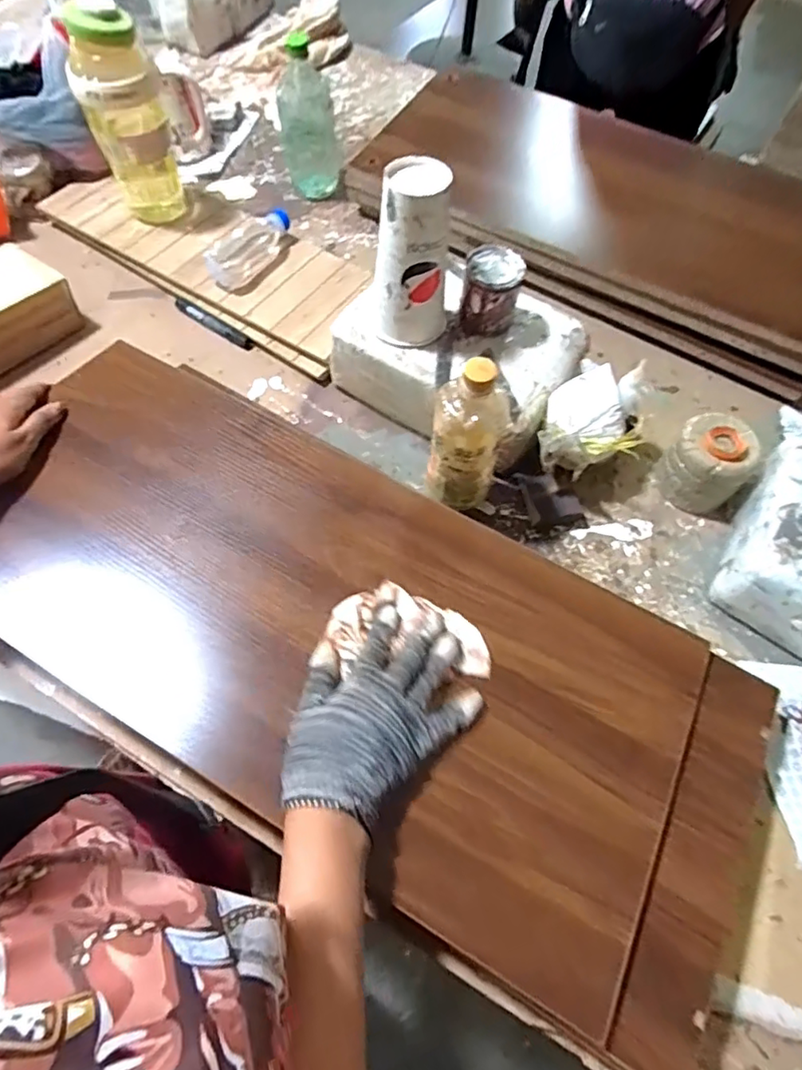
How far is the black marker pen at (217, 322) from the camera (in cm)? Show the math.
Edges: (174, 301), (253, 346)
Real span parallel to the image plane ≈ 12.4 cm
Span in the image = sqrt((253 - 174)^2 + (346 - 301)^2) = 91 px
Focal length ≈ 580 px
Distance = focal length * real span / span in the image = 580 * 12.4 / 91 = 79.0 cm
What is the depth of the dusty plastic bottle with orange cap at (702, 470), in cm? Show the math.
Edges: (741, 420), (677, 508)
Real span parallel to the image plane ≈ 12.6 cm
Span in the image = sqrt((741 - 677)^2 + (508 - 420)^2) = 109 px
Distance = focal length * real span / span in the image = 580 * 12.6 / 109 = 67.0 cm
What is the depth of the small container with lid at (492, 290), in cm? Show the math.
Edges: (499, 245), (486, 336)
Real span parallel to the image plane ≈ 10.3 cm
Span in the image = sqrt((499 - 486)^2 + (336 - 245)^2) = 92 px
Distance = focal length * real span / span in the image = 580 * 10.3 / 92 = 64.9 cm
